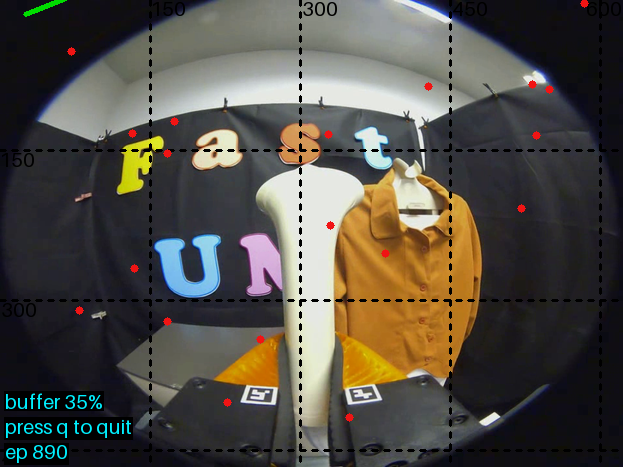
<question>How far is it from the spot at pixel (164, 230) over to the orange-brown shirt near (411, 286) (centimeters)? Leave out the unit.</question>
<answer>94.9</answer>
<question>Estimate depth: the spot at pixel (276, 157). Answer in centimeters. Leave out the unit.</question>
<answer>90.3</answer>
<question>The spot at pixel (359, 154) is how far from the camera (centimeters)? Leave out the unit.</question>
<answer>99.2</answer>
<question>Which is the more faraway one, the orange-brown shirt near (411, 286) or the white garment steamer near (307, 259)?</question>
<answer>orange-brown shirt</answer>
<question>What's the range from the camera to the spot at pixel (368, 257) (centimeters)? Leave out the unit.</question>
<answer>40.5</answer>
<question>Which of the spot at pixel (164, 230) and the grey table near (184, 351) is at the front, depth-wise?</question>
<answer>grey table near (184, 351)</answer>
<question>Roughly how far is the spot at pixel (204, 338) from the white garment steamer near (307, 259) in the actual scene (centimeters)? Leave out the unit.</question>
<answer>54.7</answer>
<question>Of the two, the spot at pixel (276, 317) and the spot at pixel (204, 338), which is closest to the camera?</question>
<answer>spot at pixel (204, 338)</answer>
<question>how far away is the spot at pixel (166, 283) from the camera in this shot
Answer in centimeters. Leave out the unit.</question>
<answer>77.8</answer>
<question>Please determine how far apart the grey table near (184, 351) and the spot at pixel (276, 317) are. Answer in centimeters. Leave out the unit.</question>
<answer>54.9</answer>
